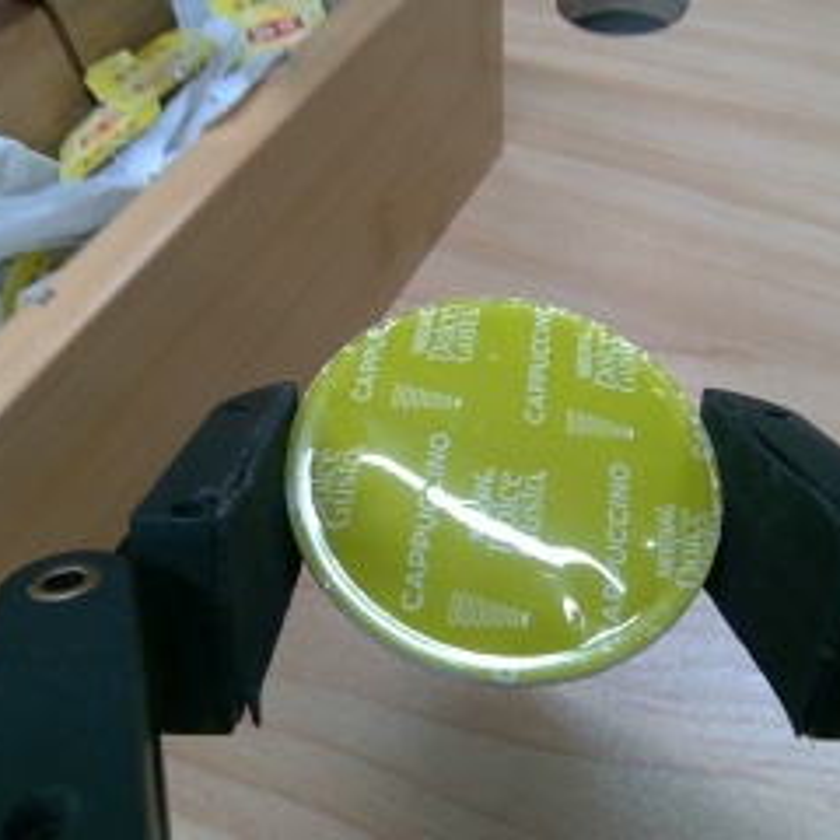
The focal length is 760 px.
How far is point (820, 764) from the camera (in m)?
0.141
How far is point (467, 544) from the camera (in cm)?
7.7
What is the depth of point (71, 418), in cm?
12.1
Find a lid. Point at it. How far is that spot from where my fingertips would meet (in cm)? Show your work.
Where the fingertips would meet: at (496, 464), depth ≈ 11.2 cm
Lid: at (505, 491), depth ≈ 8.0 cm
Forward = object depth - fingertip depth = 8.0 - 11.2 = -3.2 cm
Right of the fingertips ≈ -0.2 cm
Down from the fingertips ≈ 0.1 cm
Distance = √(forward² + right² + down²) = √((-3.2)² + (-0.2)² + 0.1²) = 3.2 cm
